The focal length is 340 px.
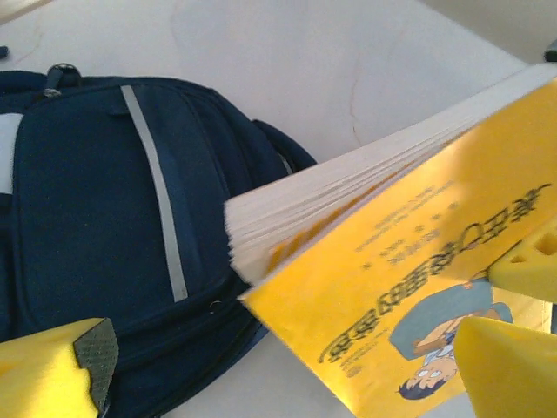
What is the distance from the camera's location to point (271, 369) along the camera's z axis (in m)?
0.30

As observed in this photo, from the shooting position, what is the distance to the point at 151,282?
0.25 metres

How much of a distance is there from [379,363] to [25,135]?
319 mm

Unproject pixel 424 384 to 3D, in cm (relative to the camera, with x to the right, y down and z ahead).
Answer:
(9.1, 11.1, 21.3)

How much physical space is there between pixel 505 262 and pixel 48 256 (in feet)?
0.95

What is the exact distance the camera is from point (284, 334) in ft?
0.45

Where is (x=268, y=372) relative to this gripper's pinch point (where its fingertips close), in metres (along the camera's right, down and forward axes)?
(-0.011, 0.111, 0.209)

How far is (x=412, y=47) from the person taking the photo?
1.642ft

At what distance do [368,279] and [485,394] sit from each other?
0.06m

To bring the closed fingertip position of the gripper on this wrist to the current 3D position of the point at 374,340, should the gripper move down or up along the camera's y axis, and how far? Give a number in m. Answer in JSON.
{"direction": "down", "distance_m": 0.030}

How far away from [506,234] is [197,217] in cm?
20.9

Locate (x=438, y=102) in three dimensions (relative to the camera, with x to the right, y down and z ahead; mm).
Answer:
(215, -143, 459)

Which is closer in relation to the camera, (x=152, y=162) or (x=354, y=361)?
(x=354, y=361)

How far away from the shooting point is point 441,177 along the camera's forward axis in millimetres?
126

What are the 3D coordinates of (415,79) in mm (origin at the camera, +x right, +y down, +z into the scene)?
(190, -179, 473)

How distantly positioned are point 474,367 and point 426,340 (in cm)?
10.9

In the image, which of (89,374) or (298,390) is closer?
(89,374)

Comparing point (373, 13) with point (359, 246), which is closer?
point (359, 246)

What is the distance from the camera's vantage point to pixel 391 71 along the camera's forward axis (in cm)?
47.5

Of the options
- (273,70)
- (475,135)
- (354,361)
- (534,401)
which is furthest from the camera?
(273,70)

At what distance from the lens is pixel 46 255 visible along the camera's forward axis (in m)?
0.25

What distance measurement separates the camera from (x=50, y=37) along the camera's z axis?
44.1 centimetres

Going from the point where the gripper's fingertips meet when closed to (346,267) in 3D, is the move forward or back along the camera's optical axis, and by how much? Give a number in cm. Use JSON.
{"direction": "forward", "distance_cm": 3.8}

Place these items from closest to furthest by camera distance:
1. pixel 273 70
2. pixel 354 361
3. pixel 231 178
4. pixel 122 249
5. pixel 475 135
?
pixel 475 135 < pixel 354 361 < pixel 122 249 < pixel 231 178 < pixel 273 70

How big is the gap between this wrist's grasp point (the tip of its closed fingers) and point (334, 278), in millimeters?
44

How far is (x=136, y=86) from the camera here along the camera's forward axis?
33.0 centimetres

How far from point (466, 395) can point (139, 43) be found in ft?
1.80
